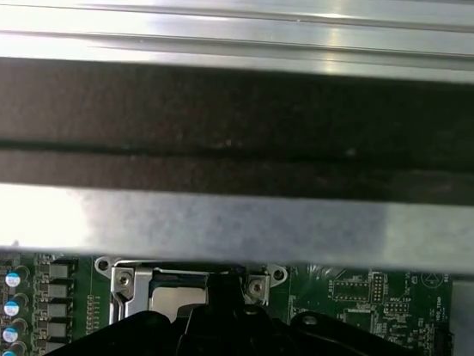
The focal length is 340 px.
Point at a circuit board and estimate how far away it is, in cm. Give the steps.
Pixel: (401, 306)
Endpoints: (270, 303), (448, 315)
Apparent span = √((448 − 270)² + (315 − 303)²) = 178 px
Real span ≈ 9.9 cm
Depth = focal length × real span / apparent span = 340 × 9.9 / 178 = 18.9 cm
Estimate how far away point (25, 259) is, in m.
0.183
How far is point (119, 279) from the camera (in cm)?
17.9
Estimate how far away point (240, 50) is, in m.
0.204
